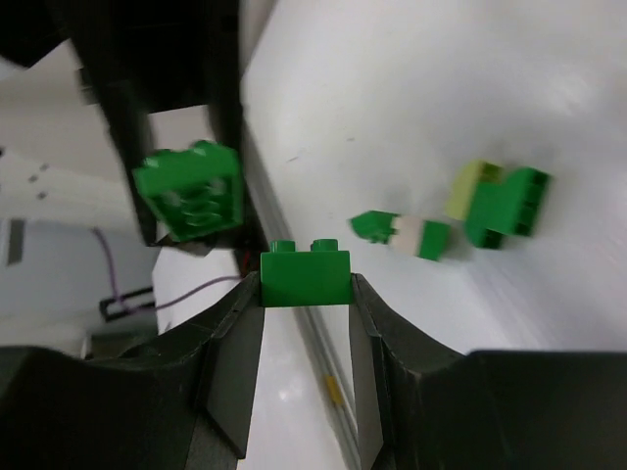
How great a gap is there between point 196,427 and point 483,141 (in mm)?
310

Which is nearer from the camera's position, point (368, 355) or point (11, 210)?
point (368, 355)

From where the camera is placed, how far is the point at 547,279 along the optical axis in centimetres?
26.7

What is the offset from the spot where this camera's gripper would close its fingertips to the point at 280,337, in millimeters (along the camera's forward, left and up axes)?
(385, 52, -127)

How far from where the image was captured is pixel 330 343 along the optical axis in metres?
0.452

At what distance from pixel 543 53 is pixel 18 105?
741mm

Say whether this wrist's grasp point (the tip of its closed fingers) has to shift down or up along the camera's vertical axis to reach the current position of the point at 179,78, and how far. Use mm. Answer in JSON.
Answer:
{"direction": "up", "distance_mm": 98}

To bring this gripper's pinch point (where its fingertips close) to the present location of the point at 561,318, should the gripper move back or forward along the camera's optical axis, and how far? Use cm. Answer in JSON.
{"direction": "forward", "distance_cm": 10.8}

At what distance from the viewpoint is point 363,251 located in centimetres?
41.9

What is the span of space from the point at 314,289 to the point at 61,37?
226mm

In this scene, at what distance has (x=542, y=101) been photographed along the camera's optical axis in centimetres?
27.8

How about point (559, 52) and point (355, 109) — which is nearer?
point (559, 52)

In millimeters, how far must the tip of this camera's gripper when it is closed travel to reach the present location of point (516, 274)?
203

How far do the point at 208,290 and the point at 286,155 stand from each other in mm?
347

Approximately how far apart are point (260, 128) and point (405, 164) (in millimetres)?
339

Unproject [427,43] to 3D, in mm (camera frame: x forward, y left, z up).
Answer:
(368, -102, 182)

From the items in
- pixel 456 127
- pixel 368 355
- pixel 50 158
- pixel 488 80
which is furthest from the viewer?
pixel 50 158

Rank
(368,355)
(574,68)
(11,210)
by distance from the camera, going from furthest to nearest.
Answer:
(11,210)
(574,68)
(368,355)

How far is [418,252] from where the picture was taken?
1.035ft

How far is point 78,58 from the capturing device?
0.462 feet

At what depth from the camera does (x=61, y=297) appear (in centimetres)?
221.3

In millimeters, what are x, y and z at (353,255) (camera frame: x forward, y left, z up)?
(432, -35, -26)

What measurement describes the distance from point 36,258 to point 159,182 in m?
2.306

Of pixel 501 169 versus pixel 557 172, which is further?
pixel 501 169

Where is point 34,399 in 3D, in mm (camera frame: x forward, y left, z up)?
(34, 26, -15)

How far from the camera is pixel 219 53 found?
6.29 inches

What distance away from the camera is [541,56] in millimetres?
281
